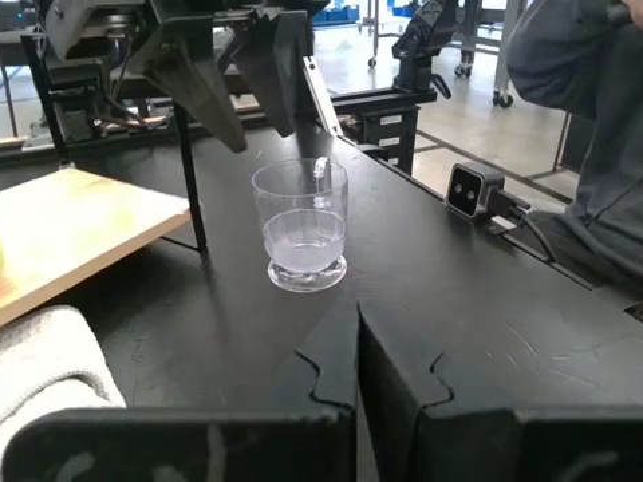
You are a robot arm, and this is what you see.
Taking depth into account, the surface at 119,403 and the surface at 628,238 are 27 in apart.
From the viewpoint of this photo, the surface at 385,89 is 36 in away.
Seen from the camera, the surface at 193,99 lies at a depth of 10 in.
For the surface at 119,403 versus the surface at 627,328, the deeper object is the surface at 627,328.
The surface at 498,177 sits 17 in from the camera.
